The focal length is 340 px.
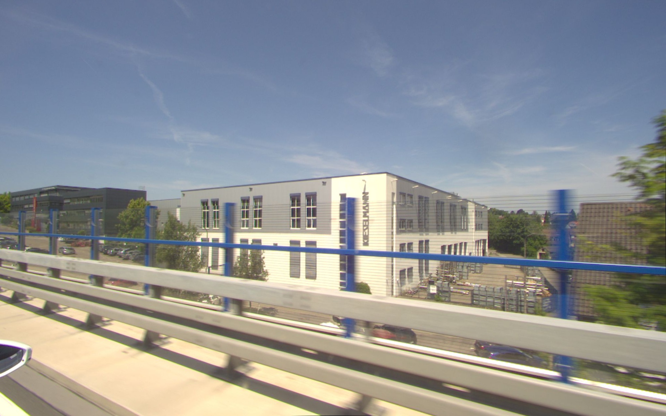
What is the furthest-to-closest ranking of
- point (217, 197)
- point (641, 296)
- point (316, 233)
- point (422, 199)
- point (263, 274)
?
point (217, 197)
point (422, 199)
point (316, 233)
point (263, 274)
point (641, 296)

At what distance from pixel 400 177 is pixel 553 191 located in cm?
4676

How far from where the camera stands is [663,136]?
7.19m

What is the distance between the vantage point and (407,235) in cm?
5044

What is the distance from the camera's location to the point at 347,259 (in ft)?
12.3

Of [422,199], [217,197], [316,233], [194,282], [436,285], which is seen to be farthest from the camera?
[217,197]

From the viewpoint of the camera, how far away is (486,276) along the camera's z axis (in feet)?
225

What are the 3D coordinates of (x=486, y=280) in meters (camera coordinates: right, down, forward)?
(28.24, 11.84, 62.80)

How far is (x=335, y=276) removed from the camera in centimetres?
4827

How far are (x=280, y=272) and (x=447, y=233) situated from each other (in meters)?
35.8

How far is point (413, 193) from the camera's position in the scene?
53.2 meters

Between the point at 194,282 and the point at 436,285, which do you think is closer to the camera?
the point at 194,282

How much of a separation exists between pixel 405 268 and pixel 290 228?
18.3m

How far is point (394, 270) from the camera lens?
46.6 metres

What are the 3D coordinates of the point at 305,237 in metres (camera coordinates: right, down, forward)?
(-4.16, 3.44, 51.33)

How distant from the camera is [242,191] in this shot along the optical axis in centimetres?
5916

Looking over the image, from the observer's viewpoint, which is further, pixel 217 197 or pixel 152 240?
pixel 217 197

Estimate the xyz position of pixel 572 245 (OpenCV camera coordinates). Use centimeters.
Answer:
(191, 24, 272)

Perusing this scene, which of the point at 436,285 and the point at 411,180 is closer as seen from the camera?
the point at 436,285

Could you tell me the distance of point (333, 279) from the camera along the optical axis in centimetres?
4853

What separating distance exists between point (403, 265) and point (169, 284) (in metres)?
32.4

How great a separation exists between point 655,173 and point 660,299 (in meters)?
2.46

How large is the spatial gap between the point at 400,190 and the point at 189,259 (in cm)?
3018
